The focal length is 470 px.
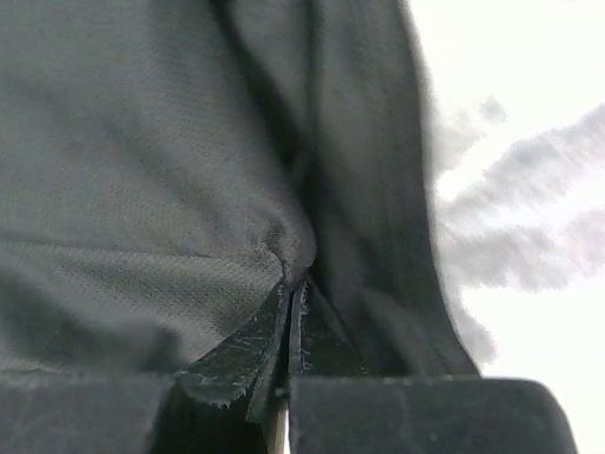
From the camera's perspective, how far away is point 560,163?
129 millimetres

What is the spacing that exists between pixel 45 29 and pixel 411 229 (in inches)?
4.86

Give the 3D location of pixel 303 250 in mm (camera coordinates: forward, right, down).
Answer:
(143, 0, 7)

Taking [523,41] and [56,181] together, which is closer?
[523,41]

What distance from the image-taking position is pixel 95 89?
5.56 inches

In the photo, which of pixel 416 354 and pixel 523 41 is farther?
pixel 416 354

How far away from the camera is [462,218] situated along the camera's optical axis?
0.141 metres

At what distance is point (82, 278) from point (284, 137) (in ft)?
0.293

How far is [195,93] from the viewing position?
0.438ft

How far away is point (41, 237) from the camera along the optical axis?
16.3cm

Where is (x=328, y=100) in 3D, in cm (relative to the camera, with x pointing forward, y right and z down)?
(13.3, 0.7, -3.6)

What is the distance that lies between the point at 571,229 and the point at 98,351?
16.8cm

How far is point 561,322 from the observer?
0.489 feet

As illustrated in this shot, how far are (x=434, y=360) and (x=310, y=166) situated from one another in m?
0.077

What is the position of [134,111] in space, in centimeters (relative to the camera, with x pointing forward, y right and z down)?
(13.9, -5.0, -3.4)

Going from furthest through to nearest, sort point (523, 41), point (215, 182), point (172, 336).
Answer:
point (172, 336), point (215, 182), point (523, 41)

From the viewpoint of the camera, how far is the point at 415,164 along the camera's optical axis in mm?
137

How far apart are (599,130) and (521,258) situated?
0.139 ft

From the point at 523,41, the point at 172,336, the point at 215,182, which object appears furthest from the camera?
the point at 172,336

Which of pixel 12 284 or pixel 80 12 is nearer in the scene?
pixel 80 12

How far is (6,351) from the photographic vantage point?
7.24 inches

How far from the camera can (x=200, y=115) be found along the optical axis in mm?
135
